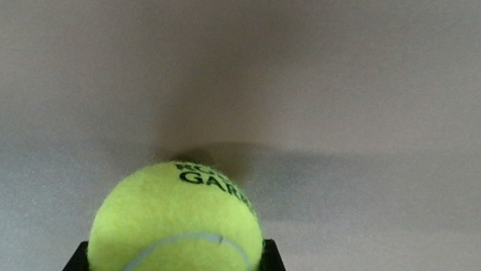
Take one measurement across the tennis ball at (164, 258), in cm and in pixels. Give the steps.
Actual span ≈ 5.7 cm
Endpoints: (88, 258), (260, 258)
Span in pixels = 260 − 88 = 172 px
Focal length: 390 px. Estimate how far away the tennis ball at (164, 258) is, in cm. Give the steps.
Distance = focal length × actual span / span in pixels = 390 × 5.7 / 172 = 12.9 cm
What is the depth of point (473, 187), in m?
0.151
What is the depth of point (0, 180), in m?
0.187
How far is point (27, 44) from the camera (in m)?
0.143
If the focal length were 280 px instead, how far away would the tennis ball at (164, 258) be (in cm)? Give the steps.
Distance = focal length × actual span / span in pixels = 280 × 5.7 / 172 = 9.3 cm
